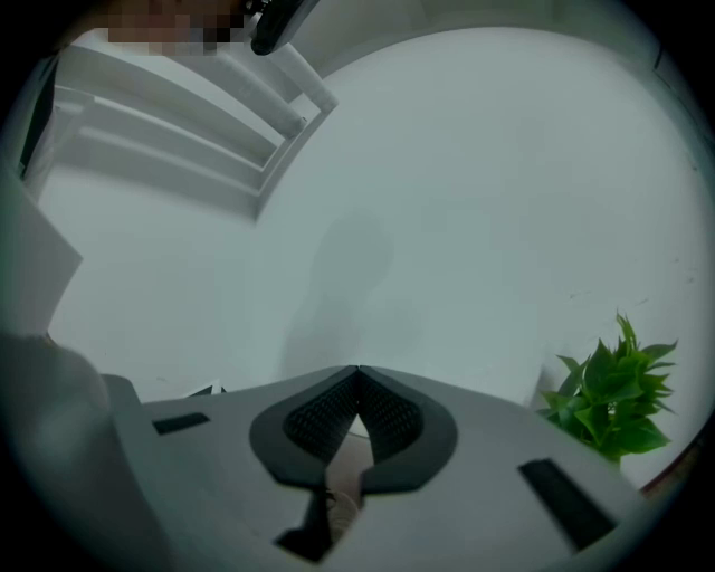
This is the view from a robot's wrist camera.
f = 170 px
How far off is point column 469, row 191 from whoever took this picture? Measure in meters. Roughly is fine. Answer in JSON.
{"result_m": 0.32}
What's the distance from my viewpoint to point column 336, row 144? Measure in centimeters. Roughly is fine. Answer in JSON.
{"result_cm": 52}
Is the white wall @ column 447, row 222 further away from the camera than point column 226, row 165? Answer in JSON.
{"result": false}
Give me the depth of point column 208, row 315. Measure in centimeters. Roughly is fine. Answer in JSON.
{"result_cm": 49}
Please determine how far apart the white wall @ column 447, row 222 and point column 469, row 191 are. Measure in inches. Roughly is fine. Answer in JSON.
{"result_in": 4}
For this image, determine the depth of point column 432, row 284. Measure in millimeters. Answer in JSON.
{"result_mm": 354}
